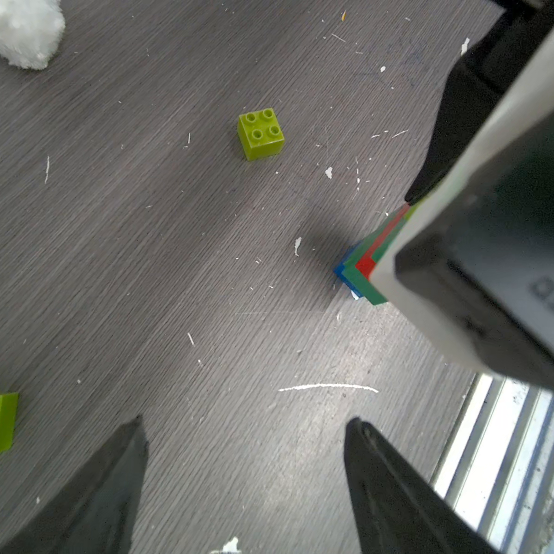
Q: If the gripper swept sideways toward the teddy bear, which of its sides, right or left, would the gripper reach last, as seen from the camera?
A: Left
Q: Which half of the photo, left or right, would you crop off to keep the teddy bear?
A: Right
